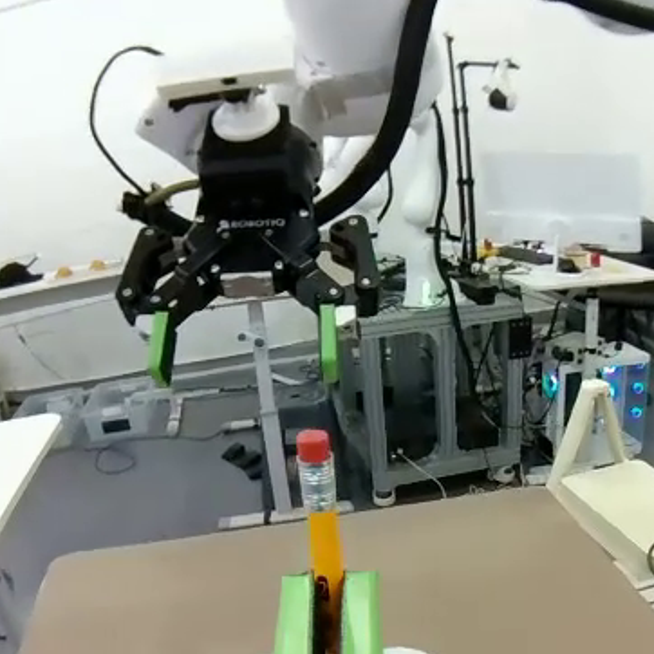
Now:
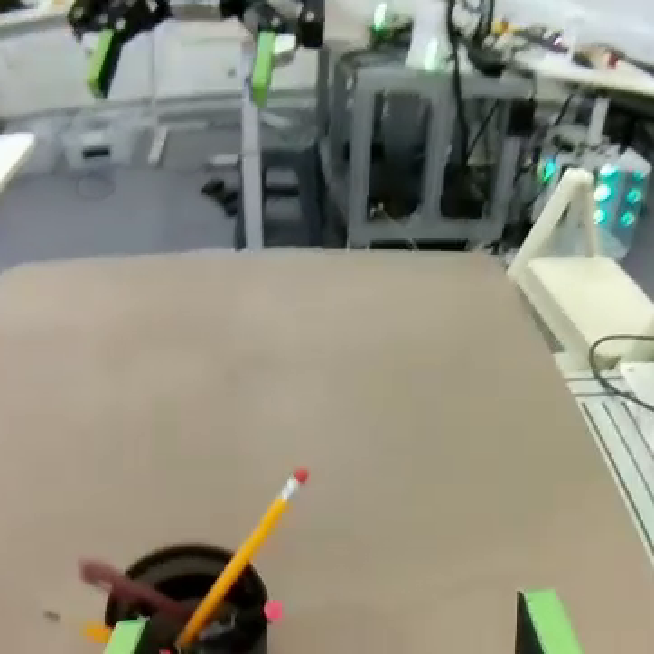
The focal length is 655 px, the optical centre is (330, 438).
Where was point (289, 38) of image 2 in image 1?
[349, 308]
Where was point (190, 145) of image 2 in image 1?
[205, 411]
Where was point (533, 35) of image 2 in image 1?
[517, 250]
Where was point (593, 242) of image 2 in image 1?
[618, 447]
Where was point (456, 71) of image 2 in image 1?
[452, 303]
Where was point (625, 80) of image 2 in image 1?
[613, 274]
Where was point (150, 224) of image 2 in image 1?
[177, 494]
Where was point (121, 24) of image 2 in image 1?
[173, 304]
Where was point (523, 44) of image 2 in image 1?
[508, 263]
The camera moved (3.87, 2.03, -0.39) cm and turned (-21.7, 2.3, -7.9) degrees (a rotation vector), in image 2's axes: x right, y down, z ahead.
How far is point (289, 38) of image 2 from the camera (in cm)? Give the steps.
Same point in image 1: (349, 308)
Lens distortion: too large to triangulate
Depth by eye ≈ 32.0 cm
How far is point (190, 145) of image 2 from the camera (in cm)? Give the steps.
Same point in image 1: (205, 411)
Lens distortion: too large to triangulate
Depth by eye ≈ 327.1 cm
